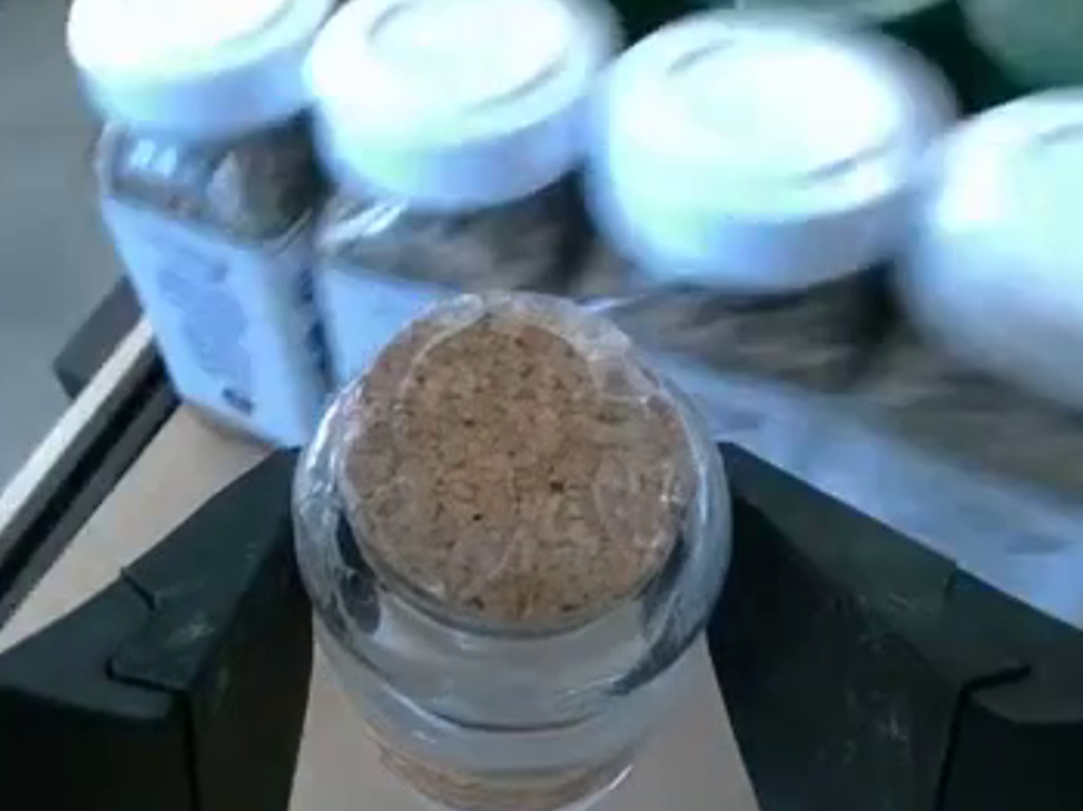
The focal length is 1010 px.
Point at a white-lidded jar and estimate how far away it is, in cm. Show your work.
Pixel: (772, 122)
Edges: (592, 167), (875, 266)
Apparent size = sqrt((875 - 592)^2 + (266 - 167)^2) = 300 px
Physical size: about 3.8 cm
Depth = focal length * physical size / apparent size = 1010 * 3.8 / 300 = 12.8 cm
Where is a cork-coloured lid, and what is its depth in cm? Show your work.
Pixel: (518, 462)
Edges: (383, 351), (647, 581)
Apparent size = sqrt((647 - 383)^2 + (581 - 351)^2) = 350 px
Physical size: about 3.0 cm
Depth = focal length * physical size / apparent size = 1010 * 3.0 / 350 = 8.7 cm
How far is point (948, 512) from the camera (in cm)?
13.8
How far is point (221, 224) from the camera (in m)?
0.168
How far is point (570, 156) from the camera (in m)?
0.142
